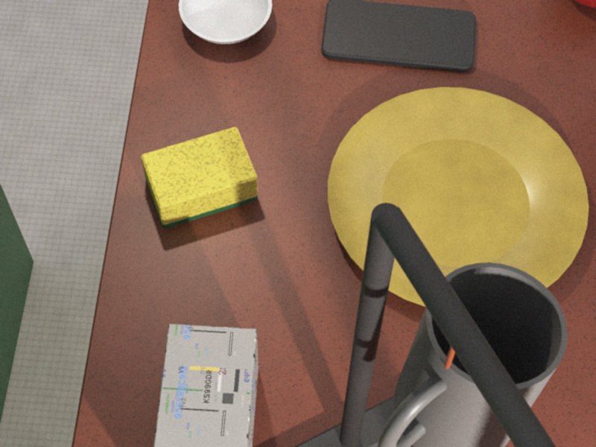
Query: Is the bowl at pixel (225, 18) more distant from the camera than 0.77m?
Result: Yep.
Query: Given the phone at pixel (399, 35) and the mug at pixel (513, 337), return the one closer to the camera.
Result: The mug.
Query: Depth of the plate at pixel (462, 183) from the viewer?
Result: Approx. 1.005m.
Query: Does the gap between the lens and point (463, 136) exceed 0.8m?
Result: Yep.
